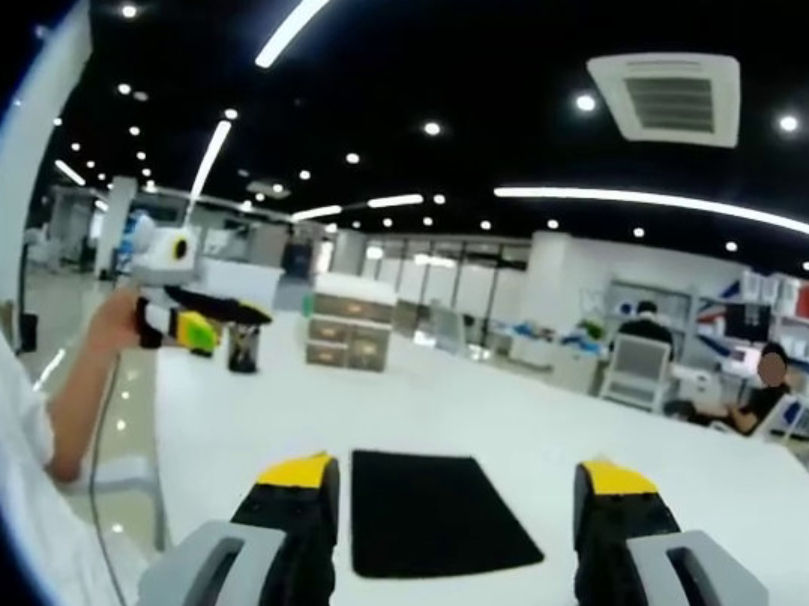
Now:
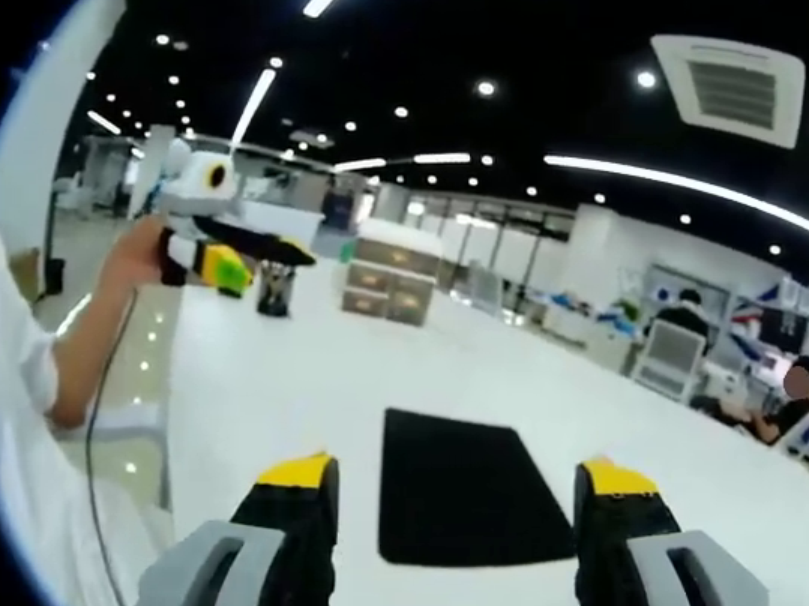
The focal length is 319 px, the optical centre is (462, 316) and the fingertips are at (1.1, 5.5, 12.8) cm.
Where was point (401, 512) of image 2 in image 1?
[372, 536]
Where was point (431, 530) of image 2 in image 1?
[400, 549]
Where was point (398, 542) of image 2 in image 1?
[371, 560]
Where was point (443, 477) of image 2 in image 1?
[408, 505]
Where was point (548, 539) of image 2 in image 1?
[512, 550]
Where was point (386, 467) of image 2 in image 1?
[355, 500]
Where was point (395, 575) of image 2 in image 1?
[371, 588]
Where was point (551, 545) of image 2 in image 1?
[514, 555]
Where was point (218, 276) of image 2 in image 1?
[190, 338]
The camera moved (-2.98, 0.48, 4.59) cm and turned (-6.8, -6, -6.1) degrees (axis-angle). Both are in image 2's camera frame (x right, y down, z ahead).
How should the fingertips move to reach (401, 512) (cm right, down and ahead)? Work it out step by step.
Match in image 1: (372, 536)
Lens distortion: too large to triangulate
Depth: about 25.1 cm
Right of the camera: about -5.6 cm
Down from the camera: about 18.2 cm
Offset = (right, down, depth) - fingertips = (-5.6, 18.2, 25.1) - (1.1, 5.5, 12.8) = (-6.7, 12.7, 12.3) cm
Is that point where the fingertips would close? no
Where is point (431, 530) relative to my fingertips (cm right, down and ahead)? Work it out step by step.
Match in image 1: (400, 549)
Lens distortion: too large to triangulate
Depth: about 23.9 cm
Right of the camera: about -2.8 cm
Down from the camera: about 19.4 cm
Offset = (right, down, depth) - fingertips = (-2.8, 19.4, 23.9) - (1.1, 5.5, 12.8) = (-3.9, 13.9, 11.1) cm
Is that point where the fingertips would close? no
